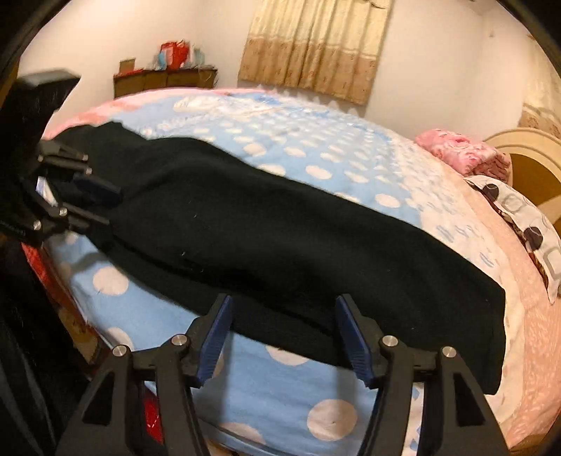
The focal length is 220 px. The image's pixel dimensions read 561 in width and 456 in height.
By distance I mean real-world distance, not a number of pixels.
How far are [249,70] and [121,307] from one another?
269.0cm

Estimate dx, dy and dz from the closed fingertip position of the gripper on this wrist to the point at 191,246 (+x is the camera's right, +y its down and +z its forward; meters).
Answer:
(-0.062, -0.033, 0.009)

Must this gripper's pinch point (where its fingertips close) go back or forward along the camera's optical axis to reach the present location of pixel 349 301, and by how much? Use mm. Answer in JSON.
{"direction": "back", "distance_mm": 26}

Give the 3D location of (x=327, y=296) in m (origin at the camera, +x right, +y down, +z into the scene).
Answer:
(0.027, 0.033, 0.124)

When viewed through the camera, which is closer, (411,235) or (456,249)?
(411,235)

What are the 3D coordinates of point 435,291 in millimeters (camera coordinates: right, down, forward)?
(111, 36, 125)

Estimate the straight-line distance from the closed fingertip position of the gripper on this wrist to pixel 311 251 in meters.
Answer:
0.035

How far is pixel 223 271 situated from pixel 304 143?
0.919 feet

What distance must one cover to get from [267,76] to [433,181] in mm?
2302

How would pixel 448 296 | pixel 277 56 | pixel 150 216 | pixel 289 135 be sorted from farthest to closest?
pixel 277 56 → pixel 289 135 → pixel 150 216 → pixel 448 296

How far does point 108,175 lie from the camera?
0.178m

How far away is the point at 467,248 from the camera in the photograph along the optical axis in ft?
0.652

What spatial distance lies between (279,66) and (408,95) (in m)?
1.389

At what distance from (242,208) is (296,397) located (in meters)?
0.133

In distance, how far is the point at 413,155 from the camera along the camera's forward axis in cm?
57.8

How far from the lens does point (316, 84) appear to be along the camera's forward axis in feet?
5.875

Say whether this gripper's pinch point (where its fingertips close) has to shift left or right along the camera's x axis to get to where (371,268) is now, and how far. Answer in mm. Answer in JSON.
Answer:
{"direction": "right", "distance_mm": 58}

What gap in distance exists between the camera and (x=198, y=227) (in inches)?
5.83

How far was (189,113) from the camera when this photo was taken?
428 millimetres

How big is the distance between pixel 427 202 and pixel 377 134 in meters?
0.563

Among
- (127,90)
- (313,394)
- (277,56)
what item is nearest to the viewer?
(313,394)

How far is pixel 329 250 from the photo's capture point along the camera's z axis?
0.140 metres

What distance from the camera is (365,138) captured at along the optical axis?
0.537m

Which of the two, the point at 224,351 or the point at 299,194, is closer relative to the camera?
the point at 224,351

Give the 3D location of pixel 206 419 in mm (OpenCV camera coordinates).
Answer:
(-39, 91, 77)

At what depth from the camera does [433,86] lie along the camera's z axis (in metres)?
1.328
